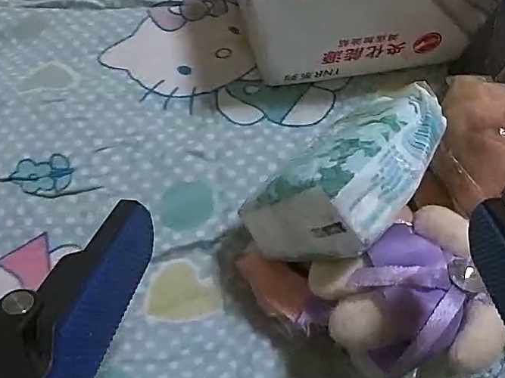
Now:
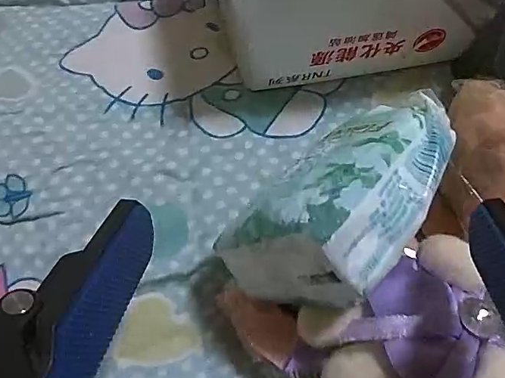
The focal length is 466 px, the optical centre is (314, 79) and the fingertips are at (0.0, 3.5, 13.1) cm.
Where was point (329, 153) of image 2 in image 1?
[337, 132]
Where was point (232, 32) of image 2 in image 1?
[252, 35]
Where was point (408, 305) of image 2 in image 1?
[404, 259]
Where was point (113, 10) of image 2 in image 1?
[146, 14]
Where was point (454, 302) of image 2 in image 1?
[444, 262]
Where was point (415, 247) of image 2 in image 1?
[410, 218]
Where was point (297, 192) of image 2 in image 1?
[312, 159]
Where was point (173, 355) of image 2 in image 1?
[196, 314]
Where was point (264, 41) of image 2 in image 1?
[281, 43]
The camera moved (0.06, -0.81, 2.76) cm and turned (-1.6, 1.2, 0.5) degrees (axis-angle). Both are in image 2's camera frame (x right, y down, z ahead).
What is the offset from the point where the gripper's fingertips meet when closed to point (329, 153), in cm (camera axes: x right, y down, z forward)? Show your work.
In image 1: (337, 132)
Lens distortion: small
With the camera's turn undone = (337, 132) rotated by (1.6, -1.2, -0.5) degrees = (328, 119)
Shift in y = 119 - 153 = -34 px
Pixels from centre = 119 - 79 = 40 px
Depth = (focal length × move down - pixels from centre × move ahead) / shift = (466 × (-0.81) - 40 × 2.76) / (-34) = (-377.46 - 110.4) / (-34) = -487.86 / (-34) = 14.3 cm
Right of the camera = (x - centre x) × depth / focal length = (329 - 314) × 14.3 / 466 = 0.5 cm
Down from the camera = (y - centre y) × depth / focal length = (153 - 79) × 14.3 / 466 = 2.3 cm
From the fingertips = (right, down, depth) - fingertips = (0.5, 2.3, 14.3) - (0.0, 3.5, 13.1) = (0.5, -1.2, 1.2) cm
Would the fingertips close on that exact spot? no
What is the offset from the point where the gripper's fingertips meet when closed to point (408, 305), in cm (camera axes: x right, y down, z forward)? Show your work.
In image 1: (404, 259)
Lens distortion: too large to triangulate
Depth ≈ 11.7 cm
Right of the camera ≈ 2.6 cm
Down from the camera ≈ 6.3 cm
From the fingertips = (right, down, depth) - fingertips = (2.6, 6.3, 11.7) - (0.0, 3.5, 13.1) = (2.6, 2.8, -1.4) cm
Would the fingertips close on that exact spot? no
